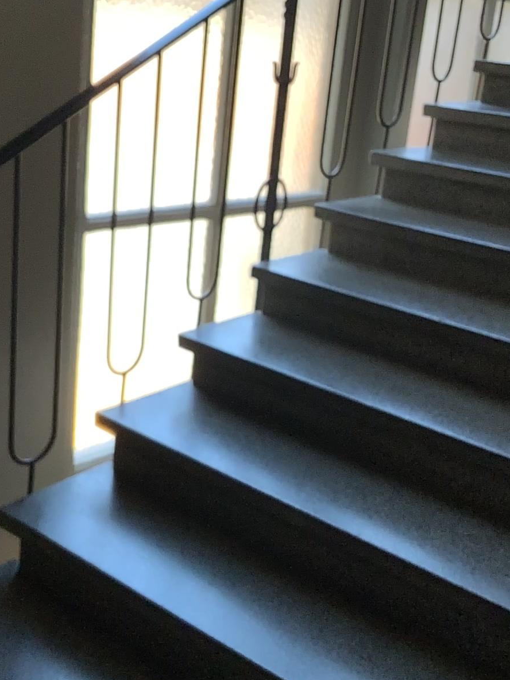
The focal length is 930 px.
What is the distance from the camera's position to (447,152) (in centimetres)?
340

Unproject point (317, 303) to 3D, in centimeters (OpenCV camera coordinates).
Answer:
(18, -11, 274)

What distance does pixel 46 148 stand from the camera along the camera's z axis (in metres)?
2.43

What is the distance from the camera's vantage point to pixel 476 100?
351cm

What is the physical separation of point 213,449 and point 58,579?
1.59 ft

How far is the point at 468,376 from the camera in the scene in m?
2.48

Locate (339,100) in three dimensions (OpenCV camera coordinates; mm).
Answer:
(342, -971, 3736)

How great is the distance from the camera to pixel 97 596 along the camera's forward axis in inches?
83.8

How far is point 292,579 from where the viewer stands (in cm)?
209

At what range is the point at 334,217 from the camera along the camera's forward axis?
3.01m

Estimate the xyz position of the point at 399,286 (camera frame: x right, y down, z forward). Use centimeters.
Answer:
(43, -16, 278)

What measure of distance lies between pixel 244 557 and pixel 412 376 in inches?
27.7

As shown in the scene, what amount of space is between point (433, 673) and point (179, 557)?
61 centimetres

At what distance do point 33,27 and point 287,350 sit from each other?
1.12m

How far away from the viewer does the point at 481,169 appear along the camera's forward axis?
3080 millimetres

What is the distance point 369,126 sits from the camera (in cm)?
373
